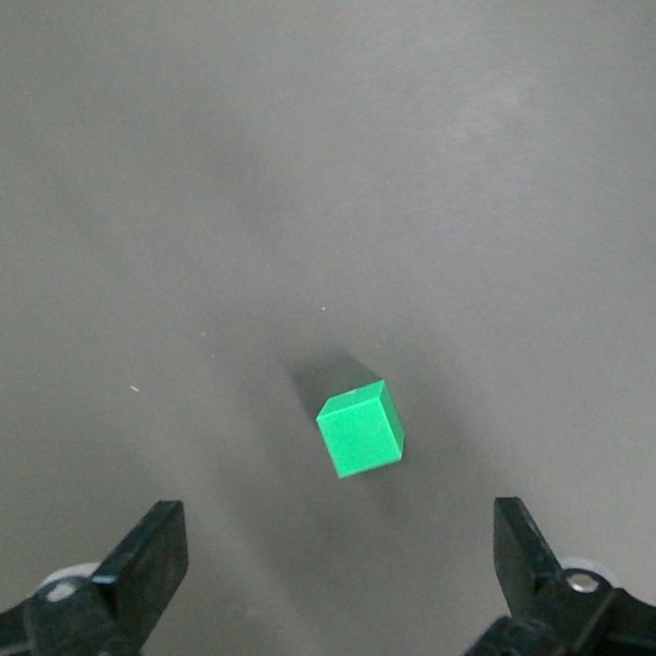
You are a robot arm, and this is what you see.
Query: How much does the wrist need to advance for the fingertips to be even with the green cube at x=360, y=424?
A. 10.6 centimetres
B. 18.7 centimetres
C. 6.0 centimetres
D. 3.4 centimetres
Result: A
